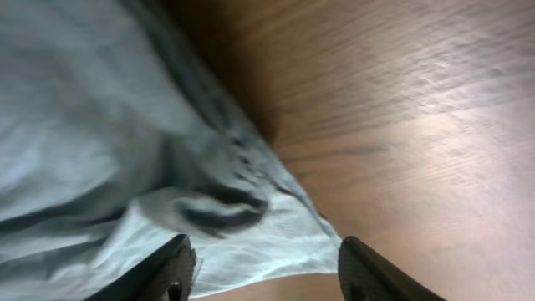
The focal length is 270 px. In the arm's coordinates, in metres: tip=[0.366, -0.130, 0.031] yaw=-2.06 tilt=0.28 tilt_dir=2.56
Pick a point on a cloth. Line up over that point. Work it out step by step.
Cloth: pixel (140, 163)
Spot straight below the gripper: (267, 176)
Error right in the picture ≈ -0.055 m
Error up in the picture ≈ 0.008 m
Picture right, in the arm's axes = (cos(yaw), sin(yaw)) = (cos(-2.06), sin(-2.06)) = (-0.470, -0.883)
Picture up, in the arm's axes = (-sin(yaw), cos(yaw)) = (0.883, -0.470)
Move = error right × picture right + error up × picture up = -0.055 × (-0.470, -0.883) + 0.008 × (0.883, -0.470) = (0.033, 0.045) m
Goal = tip + move = (0.366, -0.130) + (0.033, 0.045) = (0.399, -0.085) m
Length of the move = √(0.033² + 0.045²) = 0.056 m
Lined up to begin with (within 0.02 m)? 0.056 ≥ 0.02, so no
